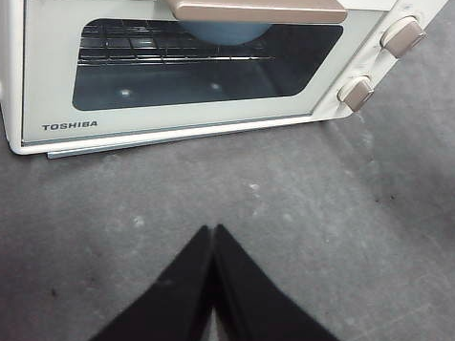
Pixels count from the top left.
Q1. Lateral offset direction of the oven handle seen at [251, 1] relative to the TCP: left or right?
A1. I'd say right.

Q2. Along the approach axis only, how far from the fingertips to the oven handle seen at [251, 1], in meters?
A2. About 0.180 m along the axis.

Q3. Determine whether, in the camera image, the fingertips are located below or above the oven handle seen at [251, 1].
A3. In the camera image, the fingertips are below the oven handle seen at [251, 1].

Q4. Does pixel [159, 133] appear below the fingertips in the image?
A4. No.

